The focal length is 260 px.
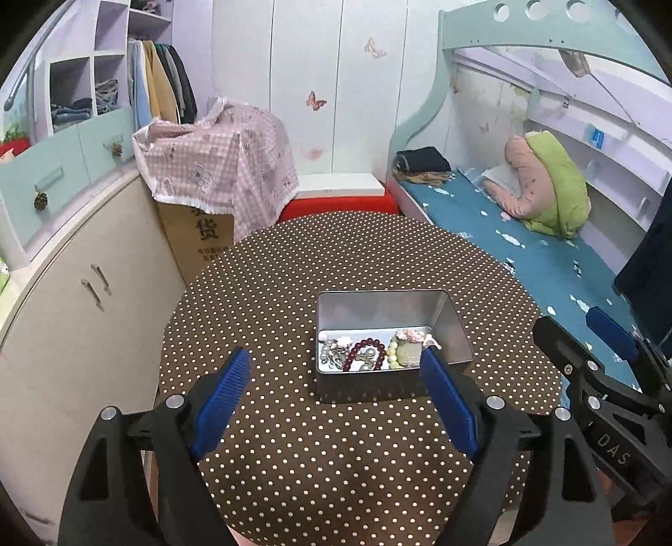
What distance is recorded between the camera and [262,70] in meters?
1.11

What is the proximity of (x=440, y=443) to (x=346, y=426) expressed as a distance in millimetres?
99

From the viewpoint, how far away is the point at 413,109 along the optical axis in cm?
138.8

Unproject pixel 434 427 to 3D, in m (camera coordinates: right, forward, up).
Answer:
(0.100, 0.223, -0.149)

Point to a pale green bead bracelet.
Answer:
[393,354]

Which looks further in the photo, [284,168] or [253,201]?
[284,168]

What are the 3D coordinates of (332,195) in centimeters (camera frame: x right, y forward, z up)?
(-2.8, 144.5, 49.8)

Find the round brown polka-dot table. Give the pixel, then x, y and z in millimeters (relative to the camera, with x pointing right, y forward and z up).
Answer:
(294, 269), at (-67, 403, 20)

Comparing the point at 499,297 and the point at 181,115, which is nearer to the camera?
the point at 499,297

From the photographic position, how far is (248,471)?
18.6 cm

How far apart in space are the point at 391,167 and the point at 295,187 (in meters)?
0.68

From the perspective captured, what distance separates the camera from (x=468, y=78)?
120.2cm

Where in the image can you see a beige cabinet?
(84, 294)

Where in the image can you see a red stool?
(336, 206)

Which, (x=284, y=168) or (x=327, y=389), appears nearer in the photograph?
(x=327, y=389)

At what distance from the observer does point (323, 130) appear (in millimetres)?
1448

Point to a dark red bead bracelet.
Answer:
(364, 350)

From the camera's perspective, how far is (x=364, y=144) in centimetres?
154.8

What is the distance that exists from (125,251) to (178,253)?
1.219 ft

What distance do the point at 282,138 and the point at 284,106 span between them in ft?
0.91

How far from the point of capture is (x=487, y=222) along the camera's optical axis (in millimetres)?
1158

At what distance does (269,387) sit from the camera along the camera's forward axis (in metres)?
0.26

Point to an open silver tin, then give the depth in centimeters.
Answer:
[456,332], 24.8 centimeters
